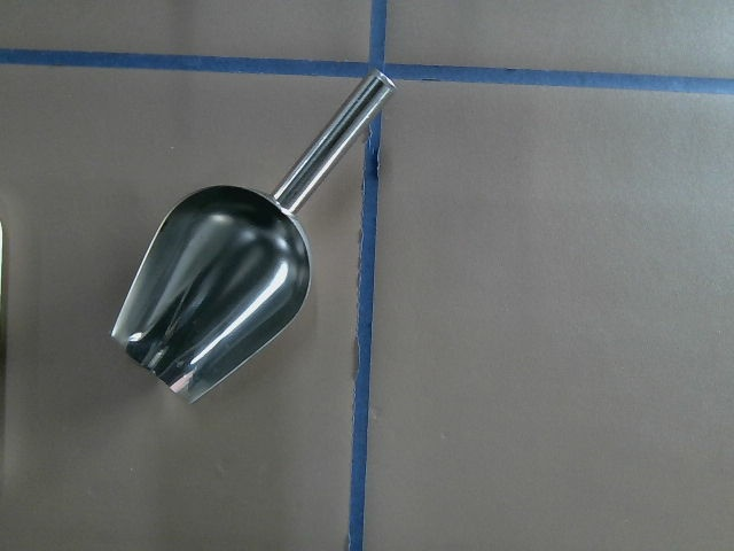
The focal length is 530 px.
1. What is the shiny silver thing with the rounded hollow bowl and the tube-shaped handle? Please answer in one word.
Scoop
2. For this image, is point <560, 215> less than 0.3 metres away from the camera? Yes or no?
No
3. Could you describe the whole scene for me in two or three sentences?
A polished metal scoop rests on a plain brownish-grey surface, with the end of its handle lying over a strip of blue tape. The blue strips cross near the top and divide the surface into sections, and the area to the right is empty. A sliver of another object is just visible at the left edge.
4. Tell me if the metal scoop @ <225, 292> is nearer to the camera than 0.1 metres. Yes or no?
No
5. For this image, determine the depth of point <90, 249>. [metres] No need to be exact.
About 0.35 metres
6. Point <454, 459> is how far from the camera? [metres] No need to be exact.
About 0.36 metres
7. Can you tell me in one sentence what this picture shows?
A shiny metal scoop lies on a flat brownish-grey surface marked with crossing strips of blue tape.
